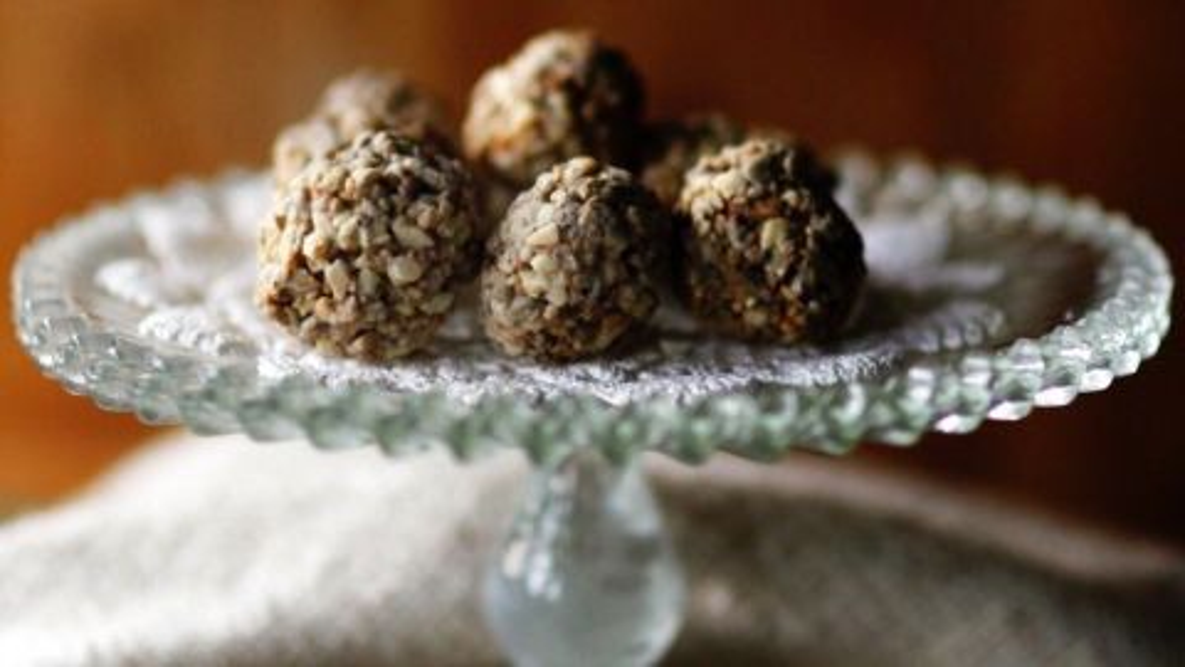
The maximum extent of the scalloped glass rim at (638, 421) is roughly 7.1 inches.
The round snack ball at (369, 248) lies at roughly 16.2 inches from the camera.
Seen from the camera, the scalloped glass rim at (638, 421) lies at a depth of 14.9 inches.
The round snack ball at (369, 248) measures 1.5 inches across.
